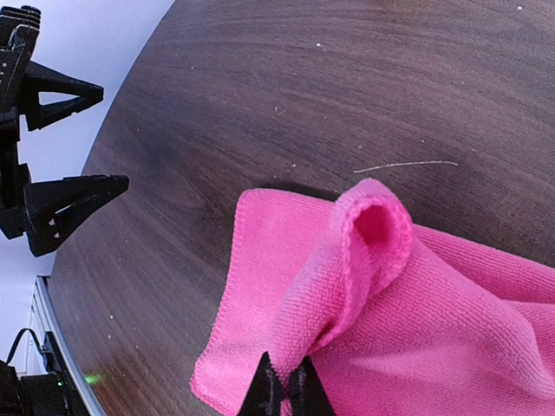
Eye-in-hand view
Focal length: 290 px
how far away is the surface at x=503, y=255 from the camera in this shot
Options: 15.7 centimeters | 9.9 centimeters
9.9 centimeters
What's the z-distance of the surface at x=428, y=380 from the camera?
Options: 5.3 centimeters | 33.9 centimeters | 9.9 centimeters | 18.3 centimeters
9.9 centimeters
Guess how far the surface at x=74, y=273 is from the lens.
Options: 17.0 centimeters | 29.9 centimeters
29.9 centimeters
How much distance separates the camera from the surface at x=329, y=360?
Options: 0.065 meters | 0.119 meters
0.119 meters
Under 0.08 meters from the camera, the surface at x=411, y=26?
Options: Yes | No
No
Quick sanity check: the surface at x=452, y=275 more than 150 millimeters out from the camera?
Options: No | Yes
No
